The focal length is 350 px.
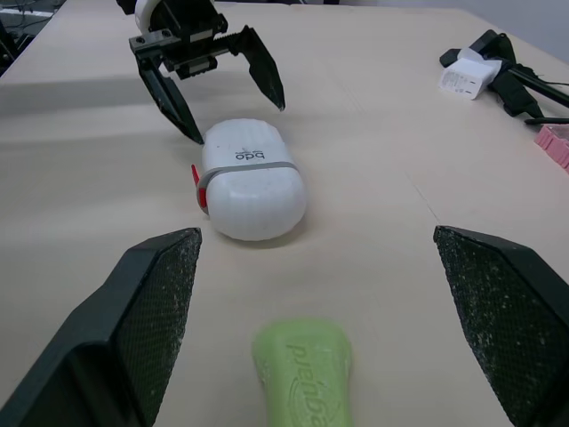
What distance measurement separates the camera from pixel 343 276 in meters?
0.232

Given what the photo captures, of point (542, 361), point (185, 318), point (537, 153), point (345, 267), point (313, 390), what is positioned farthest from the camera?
point (537, 153)

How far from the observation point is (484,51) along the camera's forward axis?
465 millimetres

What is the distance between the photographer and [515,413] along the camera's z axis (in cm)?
6.8

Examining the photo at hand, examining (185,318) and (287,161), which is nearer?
(185,318)

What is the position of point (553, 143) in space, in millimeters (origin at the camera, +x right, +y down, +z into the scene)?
(284, -77, 366)

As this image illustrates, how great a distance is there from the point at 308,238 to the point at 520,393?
0.624 feet

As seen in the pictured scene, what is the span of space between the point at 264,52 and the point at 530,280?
0.900ft

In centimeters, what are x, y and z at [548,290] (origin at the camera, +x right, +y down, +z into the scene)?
(4.8, 1.4, 6.3)

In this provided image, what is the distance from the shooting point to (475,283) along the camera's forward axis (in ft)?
0.267

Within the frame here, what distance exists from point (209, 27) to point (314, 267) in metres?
0.194

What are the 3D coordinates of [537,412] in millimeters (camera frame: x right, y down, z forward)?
(45, 35, 62)

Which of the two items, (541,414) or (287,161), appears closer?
(541,414)

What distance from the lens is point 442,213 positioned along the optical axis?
28.8cm

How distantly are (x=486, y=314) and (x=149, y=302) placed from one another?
2.84 inches

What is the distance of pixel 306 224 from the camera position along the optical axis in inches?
10.38

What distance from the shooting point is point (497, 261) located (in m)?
0.073

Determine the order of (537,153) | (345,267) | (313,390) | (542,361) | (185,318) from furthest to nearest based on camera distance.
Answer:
(537,153)
(345,267)
(313,390)
(185,318)
(542,361)

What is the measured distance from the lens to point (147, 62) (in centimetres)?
25.5

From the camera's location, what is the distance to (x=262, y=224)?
0.227 metres

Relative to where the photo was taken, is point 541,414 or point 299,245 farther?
point 299,245

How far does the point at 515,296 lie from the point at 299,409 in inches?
4.35
